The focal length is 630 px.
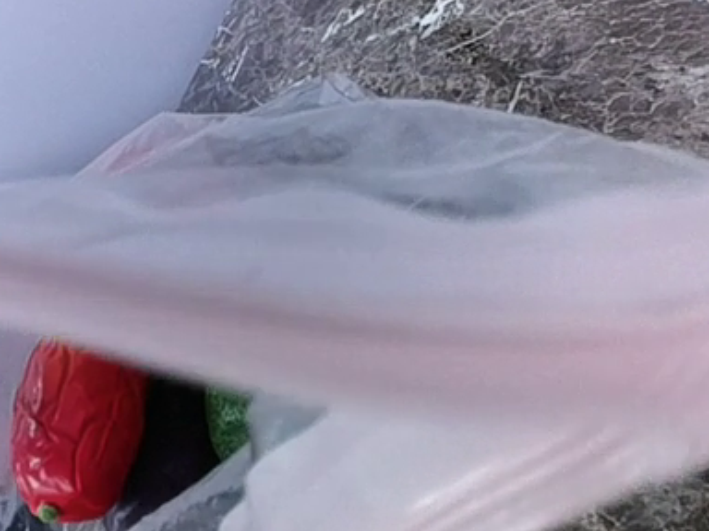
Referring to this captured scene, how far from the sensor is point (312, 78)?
410mm

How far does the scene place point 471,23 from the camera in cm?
29.4

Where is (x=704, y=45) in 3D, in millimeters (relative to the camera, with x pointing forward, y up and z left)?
(187, 76, -121)

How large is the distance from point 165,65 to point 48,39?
13.6cm

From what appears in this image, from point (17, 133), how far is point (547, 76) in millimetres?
566

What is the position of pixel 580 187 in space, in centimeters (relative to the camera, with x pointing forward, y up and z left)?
(19.9, 2.6, -7.4)

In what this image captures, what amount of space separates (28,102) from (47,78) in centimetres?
3.3

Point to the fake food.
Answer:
[78,426]

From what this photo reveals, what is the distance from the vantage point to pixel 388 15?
36.3cm

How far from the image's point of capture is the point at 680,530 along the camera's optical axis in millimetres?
138

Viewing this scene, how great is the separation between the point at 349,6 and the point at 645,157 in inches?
10.91

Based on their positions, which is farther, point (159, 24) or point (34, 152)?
point (159, 24)

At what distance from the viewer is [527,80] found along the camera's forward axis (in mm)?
250

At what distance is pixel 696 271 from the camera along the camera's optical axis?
15.4cm

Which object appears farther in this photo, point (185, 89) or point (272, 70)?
point (185, 89)

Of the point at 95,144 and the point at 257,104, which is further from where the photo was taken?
the point at 95,144

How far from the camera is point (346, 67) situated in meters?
0.379

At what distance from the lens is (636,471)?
151mm
